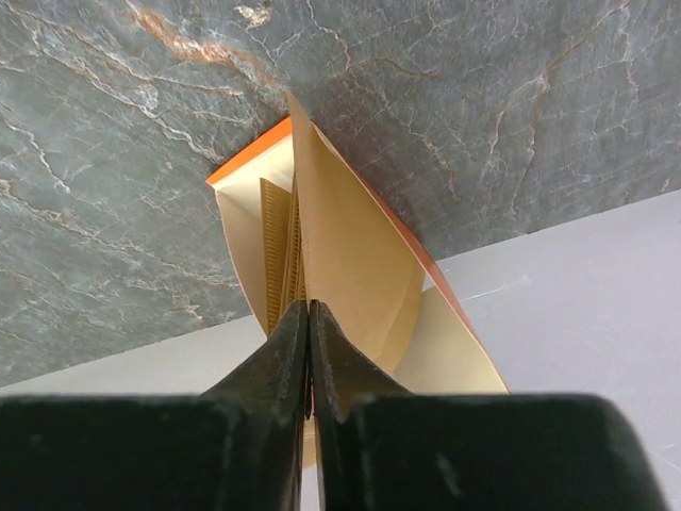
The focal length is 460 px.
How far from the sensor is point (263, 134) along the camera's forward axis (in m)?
0.183

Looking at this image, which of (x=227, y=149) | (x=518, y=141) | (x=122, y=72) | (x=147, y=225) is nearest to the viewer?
(x=122, y=72)

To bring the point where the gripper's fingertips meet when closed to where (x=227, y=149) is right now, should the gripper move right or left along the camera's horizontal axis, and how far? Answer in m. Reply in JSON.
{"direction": "left", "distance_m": 0.036}

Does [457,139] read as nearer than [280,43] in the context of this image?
No

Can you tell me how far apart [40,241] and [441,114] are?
18.7 cm

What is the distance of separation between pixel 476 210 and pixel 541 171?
3.9 cm

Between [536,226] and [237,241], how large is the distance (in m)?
0.203

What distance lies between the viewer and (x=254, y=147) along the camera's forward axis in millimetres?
184

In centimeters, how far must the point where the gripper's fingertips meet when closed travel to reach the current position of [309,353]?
4.7

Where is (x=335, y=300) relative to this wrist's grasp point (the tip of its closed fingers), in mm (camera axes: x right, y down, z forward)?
(9, -1, 24)

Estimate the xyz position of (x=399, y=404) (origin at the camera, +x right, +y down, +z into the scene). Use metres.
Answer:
(0.004, 0.011, 0.034)

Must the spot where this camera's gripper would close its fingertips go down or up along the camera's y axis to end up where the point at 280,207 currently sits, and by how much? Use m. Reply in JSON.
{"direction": "up", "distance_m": 0.038}

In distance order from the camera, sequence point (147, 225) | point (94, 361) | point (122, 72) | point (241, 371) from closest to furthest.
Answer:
point (241, 371), point (122, 72), point (147, 225), point (94, 361)

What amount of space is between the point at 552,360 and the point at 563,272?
7.1 cm

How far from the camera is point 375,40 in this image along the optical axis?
16.6 centimetres

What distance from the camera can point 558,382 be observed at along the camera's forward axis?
1.016 feet

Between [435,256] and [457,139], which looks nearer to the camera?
[457,139]

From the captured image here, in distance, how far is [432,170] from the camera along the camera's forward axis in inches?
9.09

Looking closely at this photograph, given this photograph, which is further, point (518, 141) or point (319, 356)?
point (518, 141)

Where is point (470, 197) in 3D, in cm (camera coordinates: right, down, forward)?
(7.1, -3.2, 25.7)

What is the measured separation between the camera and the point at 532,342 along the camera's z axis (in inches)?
12.83

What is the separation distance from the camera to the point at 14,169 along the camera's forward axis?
16.6cm

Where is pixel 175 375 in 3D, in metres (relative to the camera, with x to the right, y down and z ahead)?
(-0.117, 0.084, 0.316)

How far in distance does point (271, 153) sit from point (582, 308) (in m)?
0.263

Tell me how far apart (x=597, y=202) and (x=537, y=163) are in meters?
0.076

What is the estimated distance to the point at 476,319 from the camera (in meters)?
0.338

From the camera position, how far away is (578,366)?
0.313m
